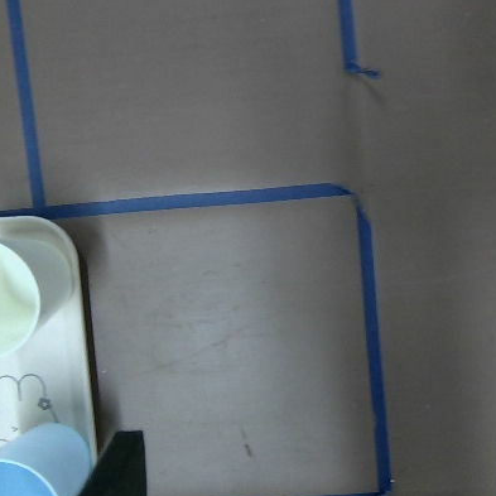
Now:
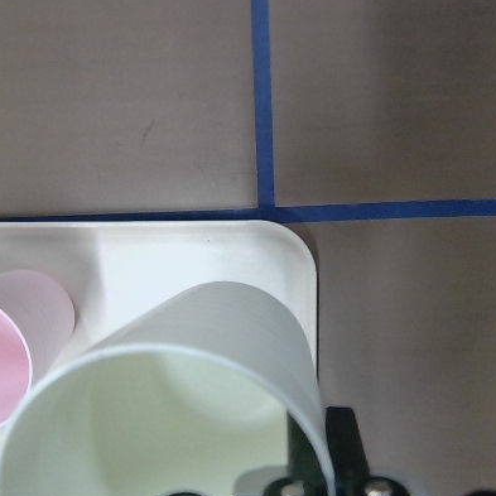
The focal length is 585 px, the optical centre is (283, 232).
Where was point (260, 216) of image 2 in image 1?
[33, 213]
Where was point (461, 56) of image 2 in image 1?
[180, 80]
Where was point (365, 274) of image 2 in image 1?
[122, 257]
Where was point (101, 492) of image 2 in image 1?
out of view
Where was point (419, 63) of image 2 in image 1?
[149, 87]
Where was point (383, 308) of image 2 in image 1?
[139, 285]
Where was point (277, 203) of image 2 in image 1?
[47, 203]
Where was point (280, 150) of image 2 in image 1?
[47, 160]
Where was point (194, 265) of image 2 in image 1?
out of view
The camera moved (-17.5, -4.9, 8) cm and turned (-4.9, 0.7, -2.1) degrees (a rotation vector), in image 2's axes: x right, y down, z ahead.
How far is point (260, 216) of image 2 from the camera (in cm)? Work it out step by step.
In image 1: (33, 213)
Lens distortion: small
Without the rotation = (33, 213) rotated by (4.9, -0.7, 2.1) degrees = (24, 153)
Disparity in x = 24 − 260 = -236 px
Pixels from centre = 24 − 283 = -259 px
Depth = (focal length × move right − pixels from centre × move ahead) / disparity = (585 × (-17.5) − (-259) × 8) / (-236) = (-10237.5 − (-2072)) / (-236) = -8165.5 / (-236) = 34.6 cm
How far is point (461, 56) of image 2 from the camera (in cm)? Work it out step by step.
In image 1: (180, 80)
Lens distortion: small
Without the rotation = (180, 80) rotated by (4.9, -0.7, 2.1) degrees = (176, 21)
Disparity in x = 176 − 461 = -285 px
Pixels from centre = 176 − 283 = -107 px
Depth = (focal length × move right − pixels from centre × move ahead) / disparity = (585 × (-17.5) − (-107) × 8) / (-285) = (-10237.5 − (-856)) / (-285) = -9381.5 / (-285) = 32.9 cm
